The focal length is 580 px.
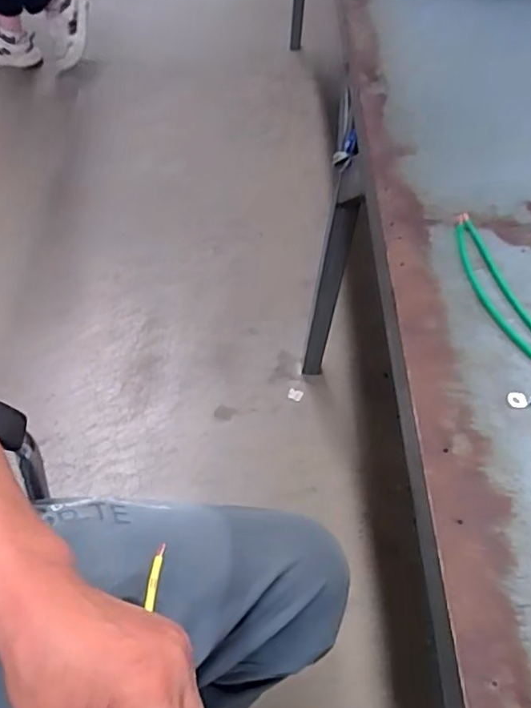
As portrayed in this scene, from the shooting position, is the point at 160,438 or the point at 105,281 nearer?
the point at 160,438

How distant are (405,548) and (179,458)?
45.0 centimetres

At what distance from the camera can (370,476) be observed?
43.88 inches

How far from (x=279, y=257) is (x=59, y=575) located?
1.302 metres

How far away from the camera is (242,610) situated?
20.06 inches

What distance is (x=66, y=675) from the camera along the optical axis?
0.880 feet

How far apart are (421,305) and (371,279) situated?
0.503m

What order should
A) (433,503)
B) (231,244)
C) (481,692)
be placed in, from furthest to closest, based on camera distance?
(231,244) → (433,503) → (481,692)

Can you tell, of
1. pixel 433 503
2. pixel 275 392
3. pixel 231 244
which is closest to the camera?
pixel 433 503

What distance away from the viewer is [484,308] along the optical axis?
0.557m

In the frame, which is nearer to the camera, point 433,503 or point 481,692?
point 481,692

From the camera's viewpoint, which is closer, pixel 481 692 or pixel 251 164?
pixel 481 692

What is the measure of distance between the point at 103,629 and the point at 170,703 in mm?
50

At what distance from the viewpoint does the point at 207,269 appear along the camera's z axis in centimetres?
149.1

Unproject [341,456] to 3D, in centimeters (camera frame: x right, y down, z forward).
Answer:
(14.9, 20.1, 114.3)

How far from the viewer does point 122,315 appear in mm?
1323

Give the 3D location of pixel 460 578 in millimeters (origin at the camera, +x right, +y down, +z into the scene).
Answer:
(133, 153, 395)

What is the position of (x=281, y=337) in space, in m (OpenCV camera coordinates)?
(0.036, -0.037, 1.325)

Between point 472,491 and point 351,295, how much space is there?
2.246 feet

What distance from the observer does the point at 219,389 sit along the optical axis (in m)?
1.227

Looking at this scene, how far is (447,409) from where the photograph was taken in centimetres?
48.2

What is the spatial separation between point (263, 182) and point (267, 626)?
1.302 meters

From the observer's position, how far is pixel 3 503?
334 mm
